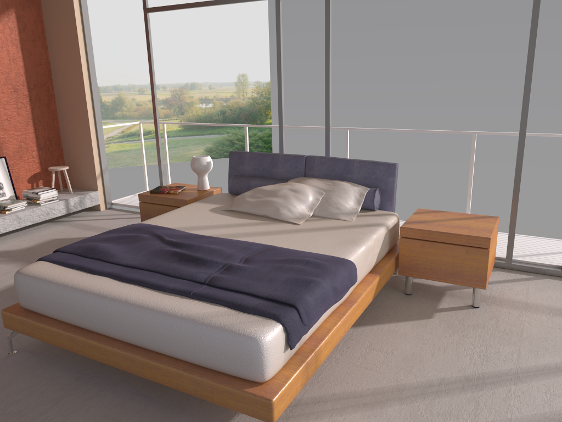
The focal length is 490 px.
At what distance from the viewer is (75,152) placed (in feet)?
20.9

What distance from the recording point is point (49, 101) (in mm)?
6235

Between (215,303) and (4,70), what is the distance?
4.81 meters

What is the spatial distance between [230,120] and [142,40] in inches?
211

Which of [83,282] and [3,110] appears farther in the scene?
[3,110]

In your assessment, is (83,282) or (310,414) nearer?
(310,414)

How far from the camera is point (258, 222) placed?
380 cm

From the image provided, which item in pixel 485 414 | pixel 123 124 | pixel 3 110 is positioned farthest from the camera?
pixel 123 124

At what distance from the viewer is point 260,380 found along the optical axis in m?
2.22

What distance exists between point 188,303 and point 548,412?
1.90 m

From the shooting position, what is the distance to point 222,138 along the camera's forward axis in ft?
79.1

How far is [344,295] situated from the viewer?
2893 mm

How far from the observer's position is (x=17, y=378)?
9.38 feet

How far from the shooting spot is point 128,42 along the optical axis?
2149 centimetres

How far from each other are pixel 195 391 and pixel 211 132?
72.8ft

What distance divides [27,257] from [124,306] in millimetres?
2826

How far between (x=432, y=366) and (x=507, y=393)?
1.37 feet

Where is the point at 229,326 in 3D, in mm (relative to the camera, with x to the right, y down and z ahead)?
(-241, 535, 2265)

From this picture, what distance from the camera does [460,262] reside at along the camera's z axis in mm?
3472

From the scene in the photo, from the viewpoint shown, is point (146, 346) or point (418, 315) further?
point (418, 315)

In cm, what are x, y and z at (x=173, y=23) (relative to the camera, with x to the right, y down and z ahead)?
(-487, -845, 2200)

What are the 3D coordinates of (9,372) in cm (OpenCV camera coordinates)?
(-163, 97, 292)

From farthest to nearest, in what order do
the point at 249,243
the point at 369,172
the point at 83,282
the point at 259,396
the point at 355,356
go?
the point at 369,172 → the point at 249,243 → the point at 355,356 → the point at 83,282 → the point at 259,396
